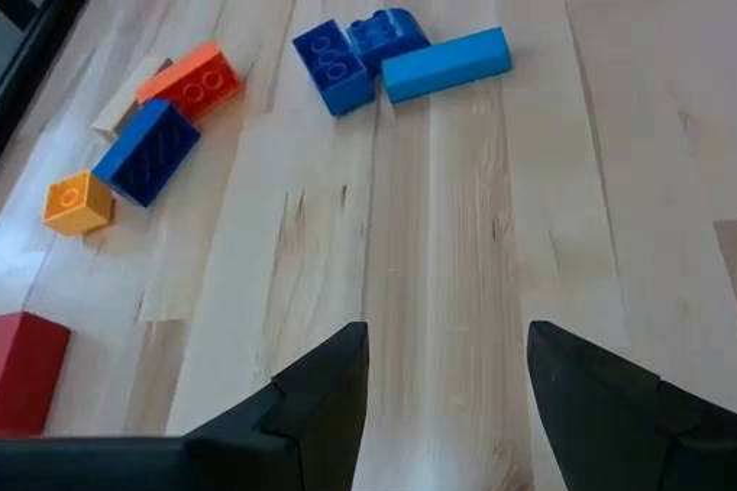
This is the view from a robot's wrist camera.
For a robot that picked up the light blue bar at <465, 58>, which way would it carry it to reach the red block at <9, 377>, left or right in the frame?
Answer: left
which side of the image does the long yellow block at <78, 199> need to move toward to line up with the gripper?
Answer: right
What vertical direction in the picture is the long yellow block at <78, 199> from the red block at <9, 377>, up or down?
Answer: up
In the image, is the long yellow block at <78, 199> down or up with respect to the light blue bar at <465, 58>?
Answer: down
